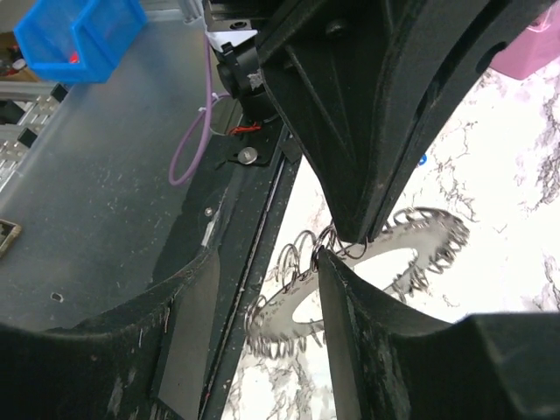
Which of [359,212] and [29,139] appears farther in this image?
[29,139]

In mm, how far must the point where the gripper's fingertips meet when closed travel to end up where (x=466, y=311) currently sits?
291

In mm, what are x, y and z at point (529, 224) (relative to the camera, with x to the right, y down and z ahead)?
(272, 14, 373)

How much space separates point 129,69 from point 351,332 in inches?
30.05

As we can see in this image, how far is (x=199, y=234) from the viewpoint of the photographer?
0.468 meters

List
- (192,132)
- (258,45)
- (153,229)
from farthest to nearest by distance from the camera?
(192,132) → (153,229) → (258,45)

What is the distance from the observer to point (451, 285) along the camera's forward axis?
36.4 cm

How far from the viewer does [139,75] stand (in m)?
0.675

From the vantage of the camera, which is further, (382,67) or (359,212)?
(359,212)

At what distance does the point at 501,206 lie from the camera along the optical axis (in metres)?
0.389

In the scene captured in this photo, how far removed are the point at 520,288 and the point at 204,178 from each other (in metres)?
0.415

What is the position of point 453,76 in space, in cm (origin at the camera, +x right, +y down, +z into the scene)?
(4.6, -3.6, 9.1)

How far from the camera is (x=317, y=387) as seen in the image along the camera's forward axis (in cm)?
35.1

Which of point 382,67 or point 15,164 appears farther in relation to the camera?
point 15,164

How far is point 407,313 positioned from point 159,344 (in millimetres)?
56

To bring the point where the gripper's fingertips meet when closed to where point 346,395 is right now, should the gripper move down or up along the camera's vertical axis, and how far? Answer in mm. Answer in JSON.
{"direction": "down", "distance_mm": 27}

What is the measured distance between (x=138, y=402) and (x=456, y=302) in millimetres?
362

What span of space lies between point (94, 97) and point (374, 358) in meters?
0.774

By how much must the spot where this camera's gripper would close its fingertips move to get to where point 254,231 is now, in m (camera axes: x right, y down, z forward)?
(-0.031, 0.006, 0.306)

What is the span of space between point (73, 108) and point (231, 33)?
45.7cm

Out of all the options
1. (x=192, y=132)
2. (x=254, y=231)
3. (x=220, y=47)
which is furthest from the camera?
(x=192, y=132)

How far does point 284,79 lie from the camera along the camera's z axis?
0.426 feet

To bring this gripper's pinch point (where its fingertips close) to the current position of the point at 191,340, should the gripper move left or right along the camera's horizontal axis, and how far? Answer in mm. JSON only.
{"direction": "left", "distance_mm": 20}

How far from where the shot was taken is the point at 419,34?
7.3 centimetres

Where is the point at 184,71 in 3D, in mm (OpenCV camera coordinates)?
(-186, -266, 646)

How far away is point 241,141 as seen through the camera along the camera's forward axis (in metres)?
0.525

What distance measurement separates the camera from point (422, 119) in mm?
100
